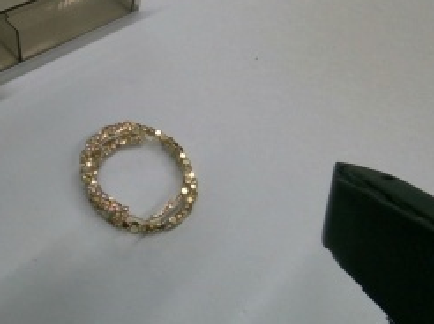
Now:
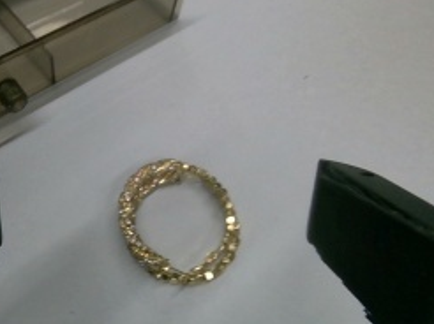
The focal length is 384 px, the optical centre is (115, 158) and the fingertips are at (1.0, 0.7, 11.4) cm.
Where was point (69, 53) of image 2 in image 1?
[34, 32]
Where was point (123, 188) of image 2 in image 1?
[85, 146]
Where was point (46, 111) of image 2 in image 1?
[13, 85]
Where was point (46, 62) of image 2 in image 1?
[12, 37]
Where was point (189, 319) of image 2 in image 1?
[149, 263]
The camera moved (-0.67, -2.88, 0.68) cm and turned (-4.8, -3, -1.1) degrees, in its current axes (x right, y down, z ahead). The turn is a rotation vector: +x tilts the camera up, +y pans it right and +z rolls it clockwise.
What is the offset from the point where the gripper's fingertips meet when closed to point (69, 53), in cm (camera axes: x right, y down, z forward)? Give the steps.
Match in image 1: (34, 32)
Lens distortion: small
With the camera's turn undone = (34, 32) rotated by (4.8, 3, 1.1) degrees = (55, -5)
Parallax in y = -5 − 53 = -58 px
Pixels from centre = -5 − 158 = -163 px
Depth = (focal length × move down − pixels from centre × move ahead) ÷ parallax = (384 × (-2.88) − (-163) × 0.68) ÷ (-58) = (-1105.92 − (-110.84)) ÷ (-58) = -995.08 ÷ (-58) = 17.2 cm
Right of the camera = (x − centre x) × depth ÷ focal length = (69 − 115) × 17.2 ÷ 384 = -2.1 cm
Down from the camera = (y − centre y) × depth ÷ focal length = (53 − 158) × 17.2 ÷ 384 = -4.7 cm
From the fingertips = (right, down, depth) − fingertips = (-2.1, -4.7, 17.2) − (1.0, 0.7, 11.4) = (-3.1, -5.4, 5.8) cm
Would closing now pinch that exact spot? no
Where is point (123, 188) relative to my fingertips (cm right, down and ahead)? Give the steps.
Match in image 1: (85, 146)
Lens distortion: small
With the camera's turn undone = (85, 146) rotated by (4.8, 3, 1.1) degrees = (106, 113)
Parallax in y = 113 − 188 = -75 px
Pixels from centre = 113 − 158 = -45 px
Depth = (focal length × move down − pixels from centre × move ahead) ÷ parallax = (384 × (-2.88) − (-45) × 0.68) ÷ (-75) = (-1105.92 − (-30.6)) ÷ (-75) = -1075.32 ÷ (-75) = 14.3 cm
Right of the camera = (x − centre x) × depth ÷ focal length = (123 − 115) × 14.3 ÷ 384 = 0.3 cm
Down from the camera = (y − centre y) × depth ÷ focal length = (188 − 158) × 14.3 ÷ 384 = 1.1 cm
From the fingertips = (right, down, depth) − fingertips = (0.3, 1.1, 14.3) − (1.0, 0.7, 11.4) = (-0.7, 0.4, 2.9) cm
Would closing now pinch that exact spot? no
